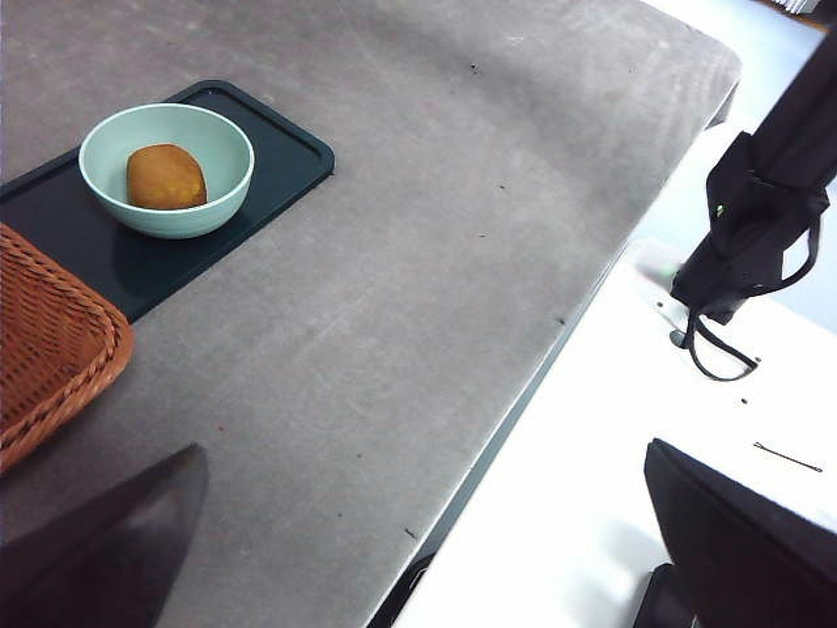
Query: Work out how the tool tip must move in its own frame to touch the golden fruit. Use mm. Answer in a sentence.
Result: The move is 196 mm left, 12 mm up and 349 mm forward.
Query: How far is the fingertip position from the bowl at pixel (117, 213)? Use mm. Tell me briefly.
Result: My estimate: 391 mm.
